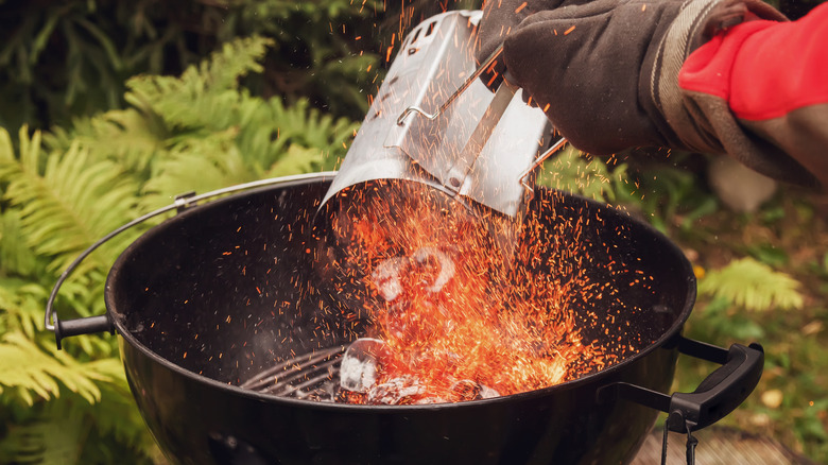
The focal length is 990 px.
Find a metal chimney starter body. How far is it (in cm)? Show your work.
Position in the image: (454, 134)
Opposite edges: (391, 66), (522, 210)
Apparent size = √((522 − 391)² + (210 − 66)²) = 195 px
True size ≈ 17.5 cm
Distance = focal length × true size / apparent size = 990 × 17.5 / 195 = 88.8 cm
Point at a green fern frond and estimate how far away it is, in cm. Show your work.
Position in the image: (201, 87)
Opposite edges: (141, 110), (272, 42)
Apparent size = √((272 − 141)² + (110 − 42)²) = 148 px
True size ≈ 23.9 cm
Distance = focal length × true size / apparent size = 990 × 23.9 / 148 = 159.9 cm
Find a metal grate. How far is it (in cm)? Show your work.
Position in the image: (302, 376)
Opposite edges: (241, 386), (338, 368)
Apparent size = √((338 − 241)² + (386 − 368)²) = 99 px
True size ≈ 11.2 cm
Distance = focal length × true size / apparent size = 990 × 11.2 / 99 = 112.0 cm
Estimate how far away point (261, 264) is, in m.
1.13
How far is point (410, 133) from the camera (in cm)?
86.5
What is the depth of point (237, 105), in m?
1.64
